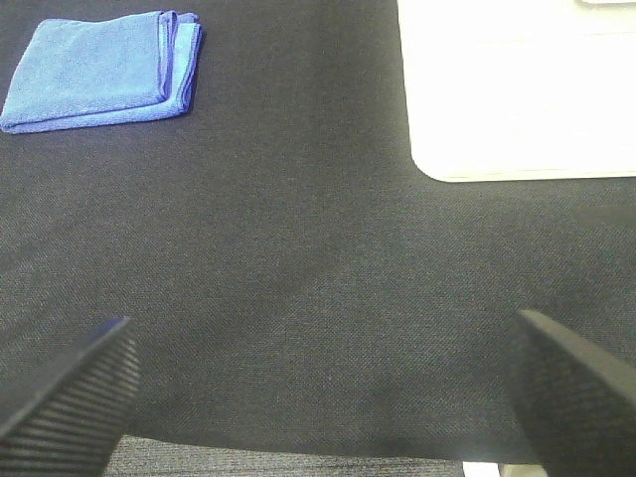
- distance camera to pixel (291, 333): 34.5 cm
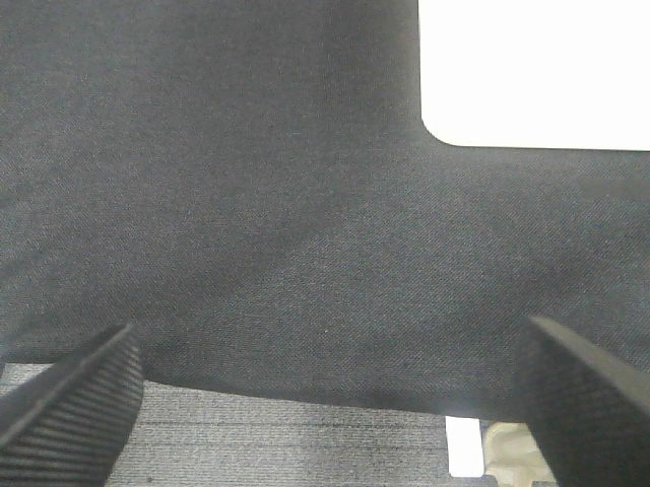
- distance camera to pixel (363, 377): 32.1 cm
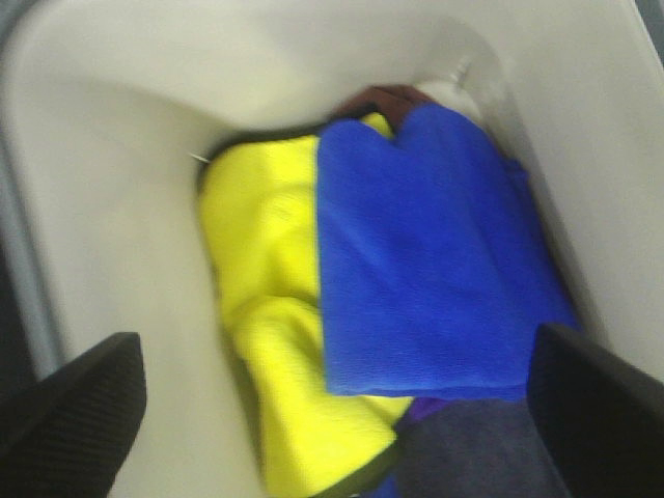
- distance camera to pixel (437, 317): 28.2 cm
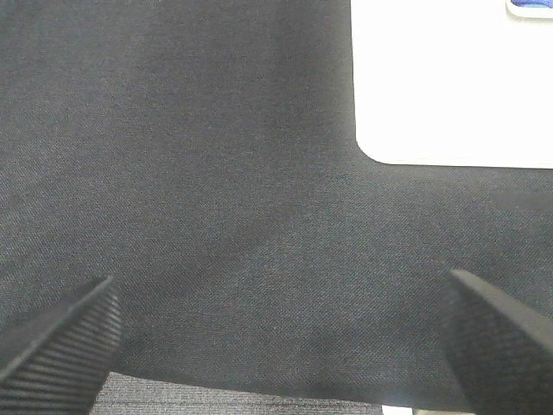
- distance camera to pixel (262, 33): 52.1 cm
